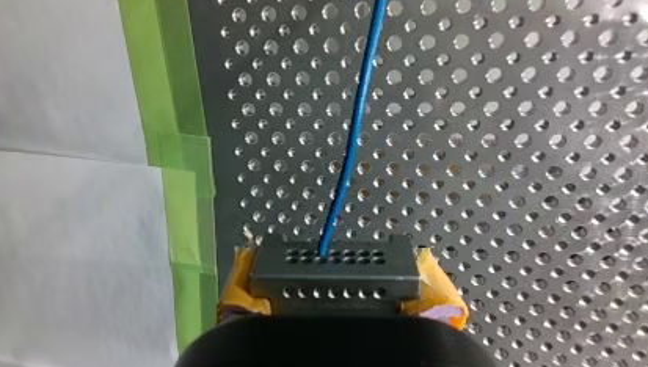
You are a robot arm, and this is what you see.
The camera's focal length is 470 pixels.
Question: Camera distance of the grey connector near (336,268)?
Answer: Roughly 11.5 cm.

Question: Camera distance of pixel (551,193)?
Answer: Roughly 30.3 cm.

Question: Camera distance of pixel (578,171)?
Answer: Roughly 29.5 cm.

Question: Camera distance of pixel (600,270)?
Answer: Roughly 31.1 cm.

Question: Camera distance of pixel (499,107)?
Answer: Roughly 29.3 cm.

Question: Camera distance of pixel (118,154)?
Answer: Roughly 36.4 cm.

